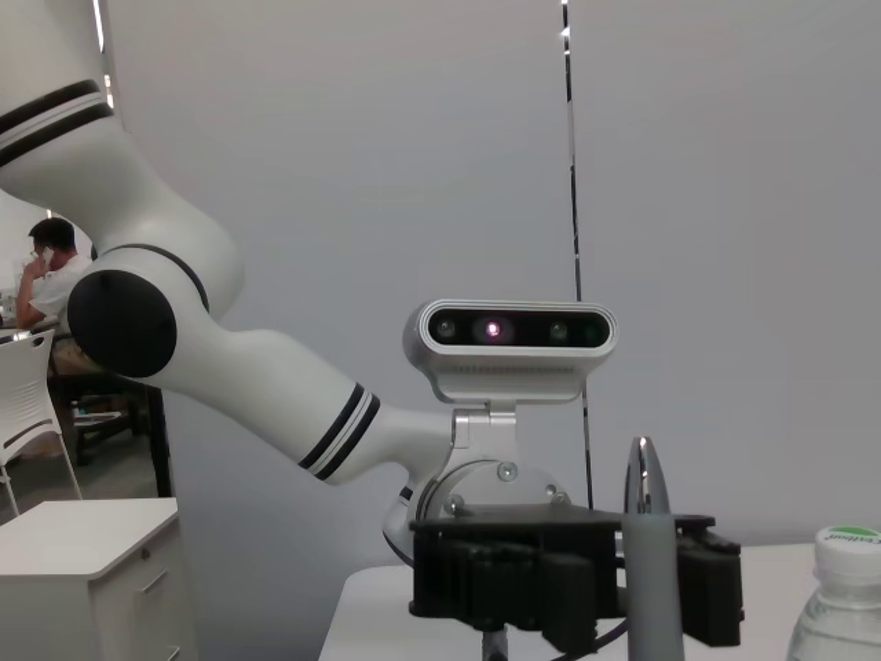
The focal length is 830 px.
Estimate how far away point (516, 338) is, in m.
0.413
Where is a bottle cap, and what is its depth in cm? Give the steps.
Position in the image: (848, 550)
Edges: (847, 526), (847, 581)
Span in pixels = 581 - 526 = 55 px
Real span ≈ 2.7 cm
Distance = focal length × real span / span in pixels = 830 × 2.7 / 55 = 40.7 cm
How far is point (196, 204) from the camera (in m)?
0.778
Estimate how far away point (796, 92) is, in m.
0.748
